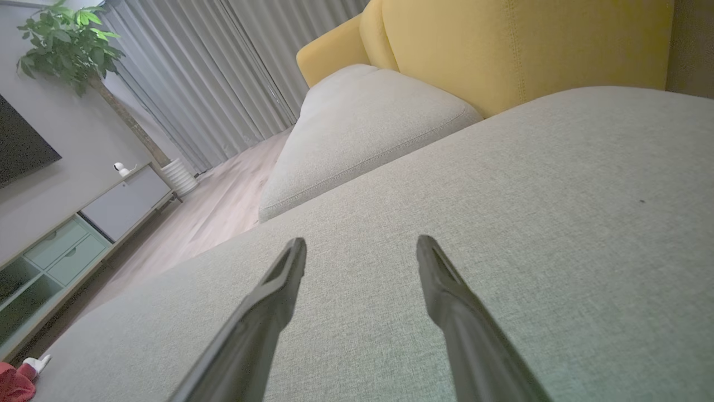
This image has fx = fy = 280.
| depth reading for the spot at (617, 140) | 23.5cm |
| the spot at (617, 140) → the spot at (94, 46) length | 364.9cm |
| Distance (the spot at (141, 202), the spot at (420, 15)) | 267.8cm |
